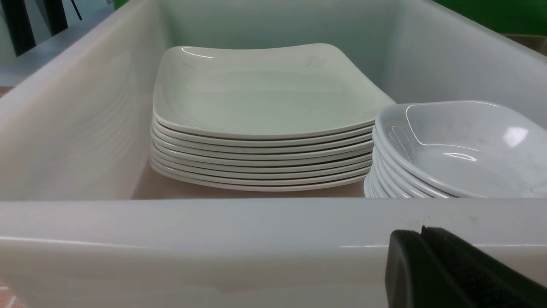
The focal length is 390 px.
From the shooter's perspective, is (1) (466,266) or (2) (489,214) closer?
(1) (466,266)

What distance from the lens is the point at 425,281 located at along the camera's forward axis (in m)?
0.091

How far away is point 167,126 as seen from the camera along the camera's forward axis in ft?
1.119

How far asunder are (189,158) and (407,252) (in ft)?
0.887

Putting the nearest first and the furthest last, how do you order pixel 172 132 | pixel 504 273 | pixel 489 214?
pixel 504 273, pixel 489 214, pixel 172 132

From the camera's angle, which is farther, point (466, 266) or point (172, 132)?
point (172, 132)

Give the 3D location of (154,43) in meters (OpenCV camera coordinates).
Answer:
(-0.160, -0.153, 0.514)

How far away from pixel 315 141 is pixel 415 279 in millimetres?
251

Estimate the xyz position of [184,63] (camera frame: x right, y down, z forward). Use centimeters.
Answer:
(-12.6, -13.2, 53.4)

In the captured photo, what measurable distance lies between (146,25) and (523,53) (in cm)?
41.8

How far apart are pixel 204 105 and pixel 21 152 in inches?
10.04

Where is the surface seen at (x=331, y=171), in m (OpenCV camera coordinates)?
(0.052, 0.012, 0.357)

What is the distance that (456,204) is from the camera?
154mm

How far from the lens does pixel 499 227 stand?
0.143 metres

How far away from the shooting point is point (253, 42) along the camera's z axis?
1.872 feet

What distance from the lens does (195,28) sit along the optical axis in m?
0.561

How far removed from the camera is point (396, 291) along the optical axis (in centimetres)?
10.8

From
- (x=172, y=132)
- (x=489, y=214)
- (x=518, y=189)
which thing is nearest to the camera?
(x=489, y=214)

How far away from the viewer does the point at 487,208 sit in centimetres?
15.2

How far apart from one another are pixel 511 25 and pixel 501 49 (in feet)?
1.058

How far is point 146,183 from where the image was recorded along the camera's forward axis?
409 millimetres

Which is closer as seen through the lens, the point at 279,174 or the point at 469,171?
the point at 469,171

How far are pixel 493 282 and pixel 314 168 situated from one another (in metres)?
0.262
